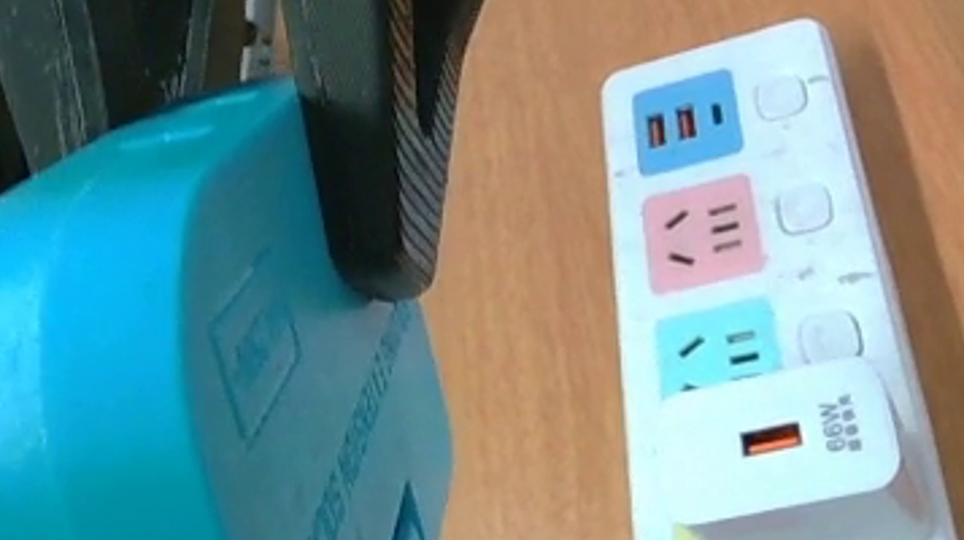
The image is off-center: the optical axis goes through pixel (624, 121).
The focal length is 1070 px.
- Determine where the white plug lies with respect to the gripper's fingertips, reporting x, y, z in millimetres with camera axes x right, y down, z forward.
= (31, 36, 120)
